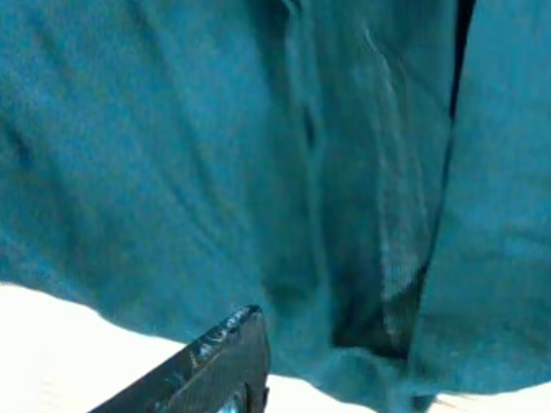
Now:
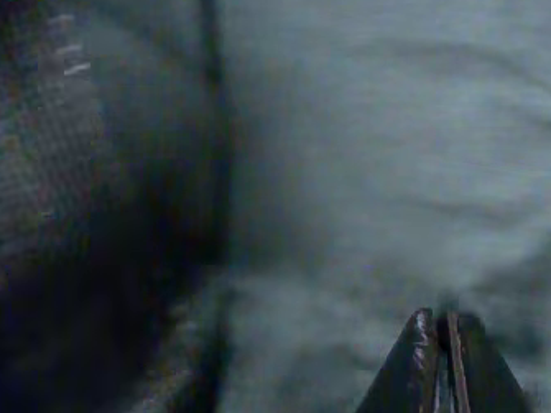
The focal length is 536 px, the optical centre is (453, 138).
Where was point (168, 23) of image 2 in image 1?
[439, 95]
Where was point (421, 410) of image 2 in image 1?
on the gripper
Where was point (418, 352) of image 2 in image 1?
on the gripper
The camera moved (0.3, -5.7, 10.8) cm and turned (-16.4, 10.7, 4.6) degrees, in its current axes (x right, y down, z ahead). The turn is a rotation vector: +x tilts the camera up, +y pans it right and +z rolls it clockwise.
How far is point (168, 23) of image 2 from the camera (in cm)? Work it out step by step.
Match in image 1: (439, 95)
Lens distortion: small
With the camera's turn undone = (439, 95) rotated by (16.4, -10.7, -4.6) degrees = (322, -65)
Disparity in x = 322 − 168 = 154 px
Pixels from centre = 322 − 453 = -131 px
Depth = (focal length × move right − pixels from centre × move ahead) / disparity = (536 × 0.3 − (-131) × 10.8) / 154 = (160.8 − (-1414.8)) / 154 = 1575.6 / 154 = 10.2 cm
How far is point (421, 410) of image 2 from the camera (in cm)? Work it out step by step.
Match in image 1: it moves with the camera, so can't triangulate
Depth ≈ 6.0 cm
